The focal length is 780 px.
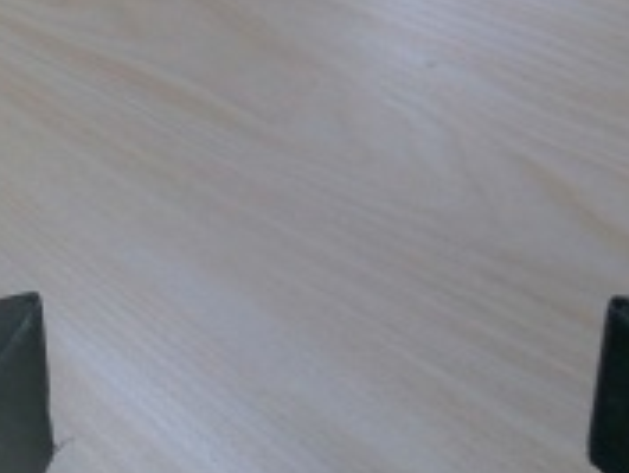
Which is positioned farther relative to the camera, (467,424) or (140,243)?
(140,243)

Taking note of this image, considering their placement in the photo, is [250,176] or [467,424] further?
[250,176]

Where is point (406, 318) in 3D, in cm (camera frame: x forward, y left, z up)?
(18.3, -2.1, -1.9)

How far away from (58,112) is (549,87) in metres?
0.151

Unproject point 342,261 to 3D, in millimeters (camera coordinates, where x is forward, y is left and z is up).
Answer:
(196, -7, -7)

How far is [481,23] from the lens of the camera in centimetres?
25.8

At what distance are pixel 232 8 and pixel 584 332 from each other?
0.552 feet

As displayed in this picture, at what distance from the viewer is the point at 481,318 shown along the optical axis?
18.1cm

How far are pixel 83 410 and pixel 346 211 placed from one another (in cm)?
8.5

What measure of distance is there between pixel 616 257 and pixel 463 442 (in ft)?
0.207

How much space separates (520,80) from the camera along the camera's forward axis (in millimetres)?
238

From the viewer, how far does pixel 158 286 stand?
0.195 meters

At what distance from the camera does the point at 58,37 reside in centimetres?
27.5

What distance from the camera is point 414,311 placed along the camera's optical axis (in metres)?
0.184

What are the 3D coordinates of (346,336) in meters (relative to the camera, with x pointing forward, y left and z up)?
(0.181, -0.007, -0.023)

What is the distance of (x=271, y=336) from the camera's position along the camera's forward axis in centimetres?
18.2

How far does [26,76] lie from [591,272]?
19.1cm

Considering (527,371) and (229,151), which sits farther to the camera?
(229,151)

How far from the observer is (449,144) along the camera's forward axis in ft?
0.728

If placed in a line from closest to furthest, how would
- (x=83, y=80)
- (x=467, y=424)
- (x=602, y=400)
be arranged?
(x=602, y=400), (x=467, y=424), (x=83, y=80)

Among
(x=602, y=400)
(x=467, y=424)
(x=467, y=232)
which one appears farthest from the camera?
(x=467, y=232)

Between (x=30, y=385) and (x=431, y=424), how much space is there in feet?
0.320

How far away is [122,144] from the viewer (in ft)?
0.767
